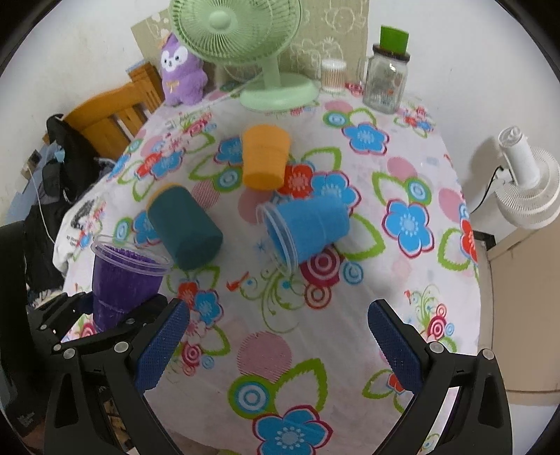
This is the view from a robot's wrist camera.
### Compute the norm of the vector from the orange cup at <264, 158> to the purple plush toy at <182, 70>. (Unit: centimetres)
37.9 cm

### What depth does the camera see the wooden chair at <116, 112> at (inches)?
19.9 in

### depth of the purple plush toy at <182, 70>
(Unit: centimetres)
35.3 cm

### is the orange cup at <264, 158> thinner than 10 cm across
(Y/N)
Y

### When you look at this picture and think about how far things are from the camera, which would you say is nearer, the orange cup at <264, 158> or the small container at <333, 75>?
the orange cup

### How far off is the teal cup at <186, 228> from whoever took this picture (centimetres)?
22.1 cm

